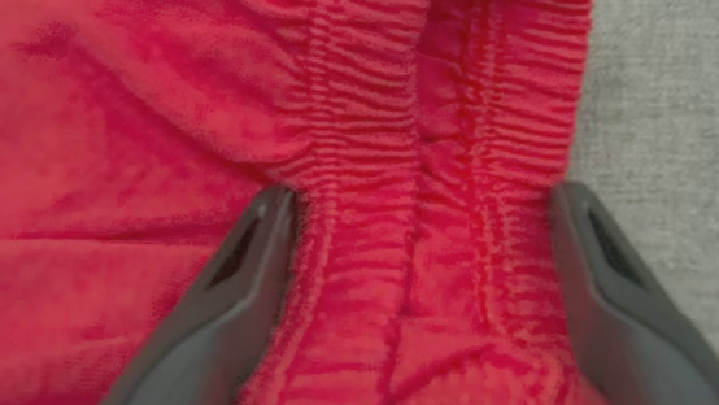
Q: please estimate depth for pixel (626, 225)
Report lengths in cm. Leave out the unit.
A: 9.6
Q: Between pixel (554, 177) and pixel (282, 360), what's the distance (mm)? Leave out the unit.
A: 49
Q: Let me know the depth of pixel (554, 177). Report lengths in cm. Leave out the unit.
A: 9.9
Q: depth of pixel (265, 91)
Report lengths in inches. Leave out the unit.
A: 3.9
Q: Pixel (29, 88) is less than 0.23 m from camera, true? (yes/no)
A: Yes.
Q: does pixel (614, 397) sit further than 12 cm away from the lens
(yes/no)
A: No.
